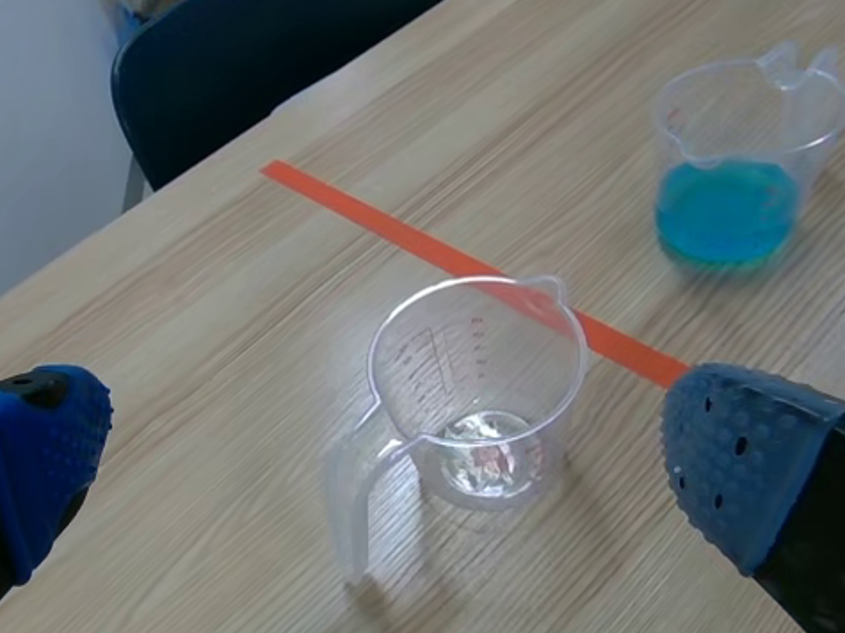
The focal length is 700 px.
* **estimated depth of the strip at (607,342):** 40 centimetres
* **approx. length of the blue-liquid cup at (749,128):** 11 centimetres
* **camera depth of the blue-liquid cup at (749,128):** 42 centimetres
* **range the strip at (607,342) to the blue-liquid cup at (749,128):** 17 centimetres
